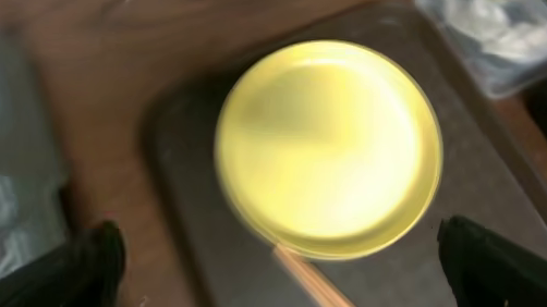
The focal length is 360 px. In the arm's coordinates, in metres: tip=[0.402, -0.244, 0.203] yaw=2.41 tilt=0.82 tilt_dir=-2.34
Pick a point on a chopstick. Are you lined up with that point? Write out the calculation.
Chopstick: at (315, 284)
Where the gripper would land if it went straight down: (264, 241)
Offset right in the picture ≈ 0.042 m
Offset up in the picture ≈ -0.031 m
Picture right, in the arm's axes = (cos(yaw), sin(yaw)) = (cos(2.41), sin(2.41)) = (-0.744, 0.668)
Picture up, in the arm's axes = (-sin(yaw), cos(yaw)) = (-0.668, -0.744)
Move = offset right · picture right + offset up · picture up = 0.042 · (-0.744, 0.668) + (-0.031) · (-0.668, -0.744) = (-0.011, 0.051) m
New position = tip + move = (0.402, -0.244) + (-0.011, 0.051) = (0.391, -0.193) m
Length of the move = √((-0.011)² + 0.051²) = 0.052 m
Lined up (within 0.02 m)? 0.052 ≥ 0.02, so no
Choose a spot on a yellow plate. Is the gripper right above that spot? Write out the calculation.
Yellow plate: at (330, 150)
Where the gripper would land if it went straight down: (264, 241)
Offset right in the picture ≈ 0.057 m
Offset up in the picture ≈ 0.077 m
Picture right, in the arm's axes = (cos(yaw), sin(yaw)) = (cos(2.41), sin(2.41)) = (-0.744, 0.668)
Picture up, in the arm's axes = (-sin(yaw), cos(yaw)) = (-0.668, -0.744)
Move = offset right · picture right + offset up · picture up = 0.057 · (-0.744, 0.668) + 0.077 · (-0.668, -0.744) = (-0.094, -0.019) m
New position = tip + move = (0.402, -0.244) + (-0.094, -0.019) = (0.308, -0.263) m
Length of the move = √((-0.094)² + (-0.019)²) = 0.096 m
Lined up (within 0.02 m)? 0.096 ≥ 0.02, so no
